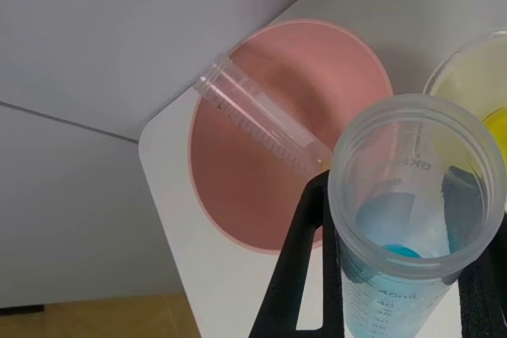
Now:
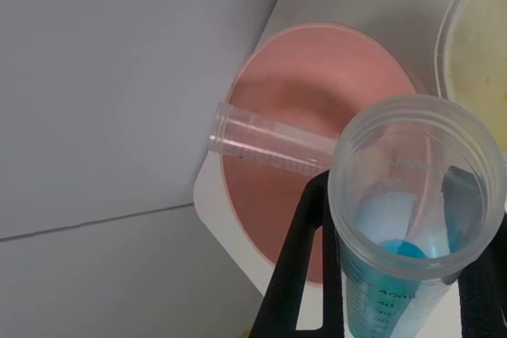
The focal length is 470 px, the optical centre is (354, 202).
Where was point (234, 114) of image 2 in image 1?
[229, 69]
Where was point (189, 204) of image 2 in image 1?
[134, 141]
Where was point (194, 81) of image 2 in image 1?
[196, 29]
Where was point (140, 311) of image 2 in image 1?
[27, 225]
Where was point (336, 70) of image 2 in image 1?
[329, 74]
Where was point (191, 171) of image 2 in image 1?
[150, 109]
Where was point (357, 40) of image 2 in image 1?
[363, 54]
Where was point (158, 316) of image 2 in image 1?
[42, 239]
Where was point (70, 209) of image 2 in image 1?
[21, 89]
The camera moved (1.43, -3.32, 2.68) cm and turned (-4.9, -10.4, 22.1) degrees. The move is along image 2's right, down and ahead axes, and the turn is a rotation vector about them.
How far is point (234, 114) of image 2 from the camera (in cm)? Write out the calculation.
Same point in image 1: (229, 69)
Lens distortion: small
With the camera's turn undone = (229, 69) rotated by (4.9, 10.4, -22.1) degrees = (266, 72)
Disparity in y = 72 − 114 = -42 px
Pixels from centre = 72 − 202 = -130 px
Depth = (focal length × move down − pixels from centre × move ahead) ÷ disparity = (470 × (-3.32) − (-130) × 2.68) ÷ (-42) = (-1560.4 − (-348.4)) ÷ (-42) = -1212 ÷ (-42) = 28.9 cm
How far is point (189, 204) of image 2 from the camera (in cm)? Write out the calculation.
Same point in image 1: (134, 141)
Lens distortion: small
With the camera's turn undone = (134, 141) rotated by (4.9, 10.4, -22.1) degrees = (214, 173)
Disparity in y = 173 − 204 = -31 px
Pixels from centre = 173 − 202 = -29 px
Depth = (focal length × move down − pixels from centre × move ahead) ÷ disparity = (470 × (-3.32) − (-29) × 2.68) ÷ (-31) = (-1560.4 − (-77.72)) ÷ (-31) = -1482.68 ÷ (-31) = 47.8 cm
